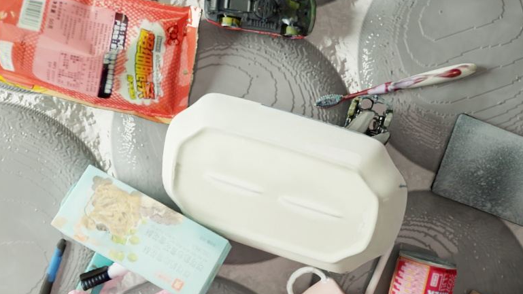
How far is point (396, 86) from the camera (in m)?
0.686
